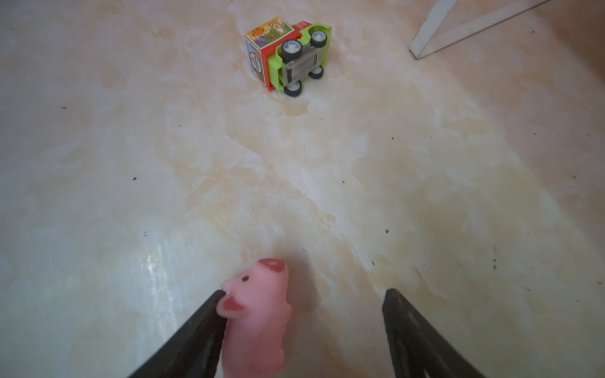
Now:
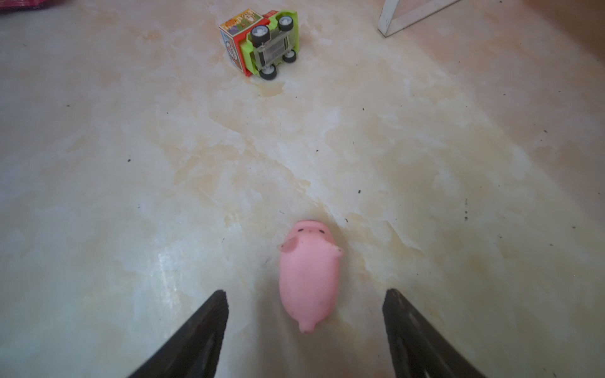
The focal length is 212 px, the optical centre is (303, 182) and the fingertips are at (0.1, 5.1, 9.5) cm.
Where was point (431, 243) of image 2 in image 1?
[459, 293]
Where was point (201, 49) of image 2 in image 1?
[219, 54]
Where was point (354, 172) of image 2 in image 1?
[382, 209]
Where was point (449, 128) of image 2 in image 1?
[480, 166]
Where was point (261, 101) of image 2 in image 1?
[284, 120]
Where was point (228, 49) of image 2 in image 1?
[252, 59]
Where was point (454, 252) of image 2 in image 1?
[482, 304]
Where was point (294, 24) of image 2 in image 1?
[327, 41]
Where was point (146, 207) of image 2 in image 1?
[152, 234]
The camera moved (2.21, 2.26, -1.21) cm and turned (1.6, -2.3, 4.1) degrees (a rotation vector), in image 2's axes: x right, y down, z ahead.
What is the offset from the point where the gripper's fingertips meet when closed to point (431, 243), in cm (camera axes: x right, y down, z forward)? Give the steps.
In image 1: (459, 293)
Lens distortion: small
With the camera's turn undone = (459, 293) rotated by (-1.6, 2.3, -4.1) degrees = (483, 292)
Disparity in x = 483 - 431 = 52 px
Pixels from centre = 483 - 303 = 180 px
Depth = (focal length · move right - pixels from centre · move ahead) / disparity = (212 · 2.21 - 180 · (-1.21)) / 52 = (468.52 - (-217.8)) / 52 = 686.32 / 52 = 13.2 cm
Right of the camera ≈ 8.0 cm
Down from the camera ≈ 3.6 cm
From the fingertips = (right, down, depth) - fingertips = (8.0, 3.6, 13.2) - (0.1, 5.1, 9.5) = (7.9, -1.5, 3.7) cm
Would the fingertips close on that exact spot? no
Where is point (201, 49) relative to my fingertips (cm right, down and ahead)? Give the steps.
In image 1: (219, 54)
Lens distortion: small
With the camera's turn undone = (219, 54) rotated by (-1.6, 2.3, -4.1) degrees = (222, 70)
Disparity in x = 222 - 201 = 21 px
Pixels from centre = 222 - 303 = -81 px
Depth = (focal length · move right - pixels from centre · move ahead) / disparity = (212 · 2.21 - (-81) · (-1.21)) / 21 = (468.52 - 98.01) / 21 = 370.51 / 21 = 17.6 cm
Right of the camera ≈ -8.5 cm
Down from the camera ≈ -10.2 cm
From the fingertips = (right, down, depth) - fingertips = (-8.5, -10.2, 17.6) - (0.1, 5.1, 9.5) = (-8.6, -15.3, 8.1) cm
Would the fingertips close on that exact spot? no
